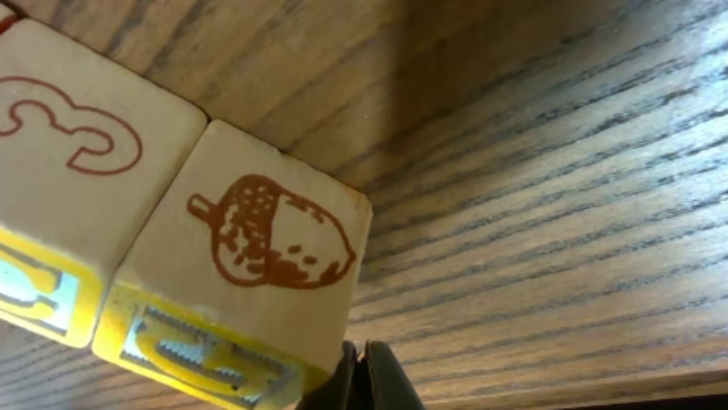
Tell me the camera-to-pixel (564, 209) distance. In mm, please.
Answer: 79 mm
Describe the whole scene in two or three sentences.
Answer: Pale wooden toy blocks sit side by side at the left of a brown surface with dark grain lines. One shows a reddish-brown acorn drawing on top, and its neighbour has an outlined character, while their visible sides have yellow borders. The dark tip of a gripper pokes in at the bottom of the view.
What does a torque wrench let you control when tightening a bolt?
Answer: It lets you control how much turning force is applied to the bolt.
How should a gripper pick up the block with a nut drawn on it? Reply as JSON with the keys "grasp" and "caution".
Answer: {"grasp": "close the jaws on two opposite sides that are clear of the neighbouring block", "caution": "avoid bumping the block right next to it"}
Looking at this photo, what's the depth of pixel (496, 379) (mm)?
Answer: 124 mm
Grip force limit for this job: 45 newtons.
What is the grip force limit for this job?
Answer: The grip force limit for this job is 45 newtons.
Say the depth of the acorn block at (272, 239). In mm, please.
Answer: 76 mm
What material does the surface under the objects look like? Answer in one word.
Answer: Wood
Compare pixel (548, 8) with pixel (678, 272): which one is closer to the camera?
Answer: Pixel (548, 8)
